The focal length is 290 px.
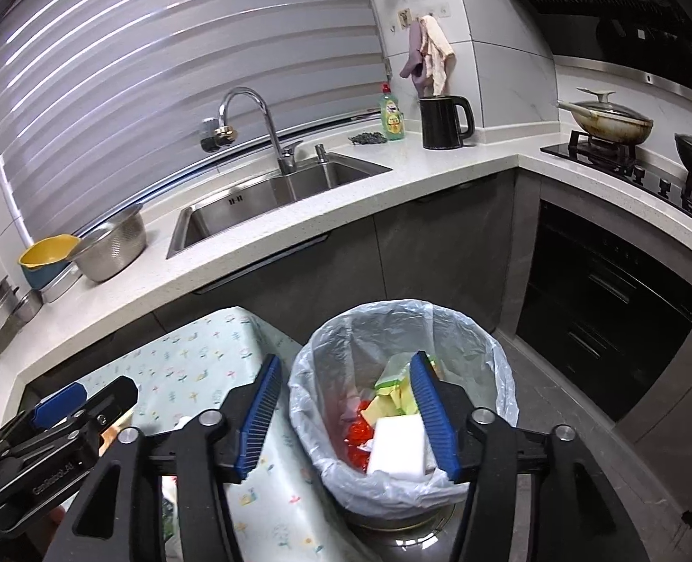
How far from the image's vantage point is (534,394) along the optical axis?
89.1 centimetres

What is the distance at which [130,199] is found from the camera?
0.83m

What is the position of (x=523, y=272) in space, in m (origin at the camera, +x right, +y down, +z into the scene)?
(0.616, -0.031, 0.887)

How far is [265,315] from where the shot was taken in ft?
2.00

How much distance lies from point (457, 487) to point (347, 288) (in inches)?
20.21

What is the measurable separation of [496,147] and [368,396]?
79.1 cm

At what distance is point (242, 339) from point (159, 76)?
97.8cm

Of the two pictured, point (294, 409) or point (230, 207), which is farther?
point (230, 207)

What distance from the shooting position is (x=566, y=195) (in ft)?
1.98

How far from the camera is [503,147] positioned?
75.3cm

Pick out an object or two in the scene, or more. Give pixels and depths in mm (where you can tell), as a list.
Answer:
- thin clear plastic bag (358, 330)
- white foam block (399, 448): 306 mm

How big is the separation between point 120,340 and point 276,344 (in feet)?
1.14

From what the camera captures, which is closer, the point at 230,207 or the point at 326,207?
the point at 326,207

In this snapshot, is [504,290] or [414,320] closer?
[414,320]

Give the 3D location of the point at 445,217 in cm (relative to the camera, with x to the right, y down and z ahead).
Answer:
(25.0, -16.2, 69.8)

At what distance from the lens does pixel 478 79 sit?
0.67 meters

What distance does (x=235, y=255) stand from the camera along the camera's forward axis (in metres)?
0.51

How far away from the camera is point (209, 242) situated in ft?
1.83
